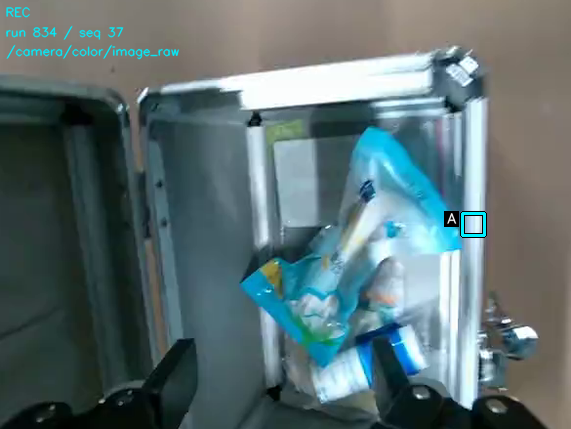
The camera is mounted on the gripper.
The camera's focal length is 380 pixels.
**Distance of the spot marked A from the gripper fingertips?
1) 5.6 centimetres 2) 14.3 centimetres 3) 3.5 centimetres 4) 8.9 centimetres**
4

